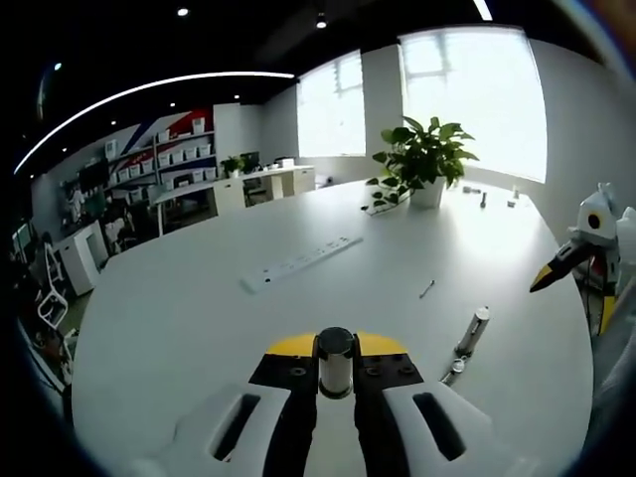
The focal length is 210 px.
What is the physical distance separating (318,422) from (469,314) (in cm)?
25.0

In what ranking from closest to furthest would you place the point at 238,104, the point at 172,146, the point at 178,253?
the point at 178,253, the point at 172,146, the point at 238,104

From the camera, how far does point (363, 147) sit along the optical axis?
3.029 meters

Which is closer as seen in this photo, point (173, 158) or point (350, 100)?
point (350, 100)

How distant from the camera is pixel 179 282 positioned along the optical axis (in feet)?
1.175

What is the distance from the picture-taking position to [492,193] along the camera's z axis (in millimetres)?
1139

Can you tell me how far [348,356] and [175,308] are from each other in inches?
13.63

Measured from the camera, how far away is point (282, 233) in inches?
22.92

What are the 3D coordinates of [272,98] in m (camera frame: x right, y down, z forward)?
(-1.531, -3.747, 4.382)

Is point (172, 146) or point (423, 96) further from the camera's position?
point (172, 146)

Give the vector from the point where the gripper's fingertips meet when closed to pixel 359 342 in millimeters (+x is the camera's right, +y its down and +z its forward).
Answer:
(11, -7, -16)

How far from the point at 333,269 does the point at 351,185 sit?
0.970 metres

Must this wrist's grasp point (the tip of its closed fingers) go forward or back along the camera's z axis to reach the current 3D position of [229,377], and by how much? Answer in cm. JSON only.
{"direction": "forward", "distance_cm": 7.0}

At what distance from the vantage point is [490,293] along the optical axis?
282mm

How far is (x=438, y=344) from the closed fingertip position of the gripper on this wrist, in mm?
177

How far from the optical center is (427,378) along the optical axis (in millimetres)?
176

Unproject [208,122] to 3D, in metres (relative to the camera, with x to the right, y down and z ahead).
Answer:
(-3.187, -3.107, 4.088)

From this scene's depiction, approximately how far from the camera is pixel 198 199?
159.03 inches

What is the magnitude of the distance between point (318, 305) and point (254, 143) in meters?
5.799

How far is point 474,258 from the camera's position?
390 mm

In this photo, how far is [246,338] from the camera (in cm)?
24.3

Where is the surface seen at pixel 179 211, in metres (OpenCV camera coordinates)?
(-3.392, -0.711, 3.757)

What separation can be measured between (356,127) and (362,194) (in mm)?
2572

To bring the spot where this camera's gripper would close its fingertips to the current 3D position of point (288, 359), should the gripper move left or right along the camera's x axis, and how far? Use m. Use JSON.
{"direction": "left", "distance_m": 0.023}

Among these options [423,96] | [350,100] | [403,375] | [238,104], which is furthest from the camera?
[238,104]

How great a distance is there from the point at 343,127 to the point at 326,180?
100.5 centimetres
